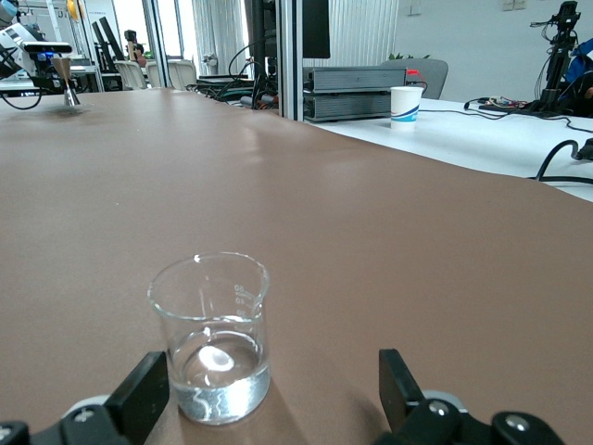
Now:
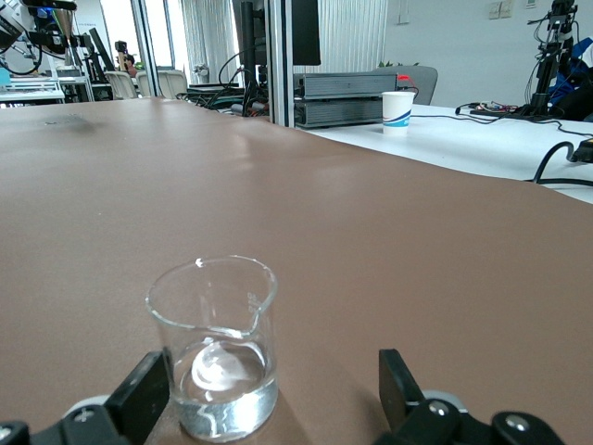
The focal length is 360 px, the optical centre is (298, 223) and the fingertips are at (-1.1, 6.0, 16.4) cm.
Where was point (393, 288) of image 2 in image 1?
[394, 281]
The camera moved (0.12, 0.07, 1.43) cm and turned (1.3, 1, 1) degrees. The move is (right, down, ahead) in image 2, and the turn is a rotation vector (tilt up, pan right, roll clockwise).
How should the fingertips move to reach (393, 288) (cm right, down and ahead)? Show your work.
Match in image 1: (394, 281)
Lens distortion: small
With the camera's turn undone = (394, 281) rotated by (-1.3, -1, -1) degrees = (389, 287)
Parallax in x = 389 - 393 = -4 px, too small to triangulate
Estimated depth ≈ 23.4 cm
Right of the camera = (x - centre x) * depth / focal length = (393 - 298) * 23.4 / 360 = 6.2 cm
Down from the camera = (y - centre y) * depth / focal length = (288 - 223) * 23.4 / 360 = 4.2 cm
From the fingertips = (right, down, depth) - fingertips = (6.2, 4.2, 23.4) - (-1.1, 6.0, 16.4) = (7.3, -1.8, 7.0) cm
If I closed now, would that point be between the fingertips? no
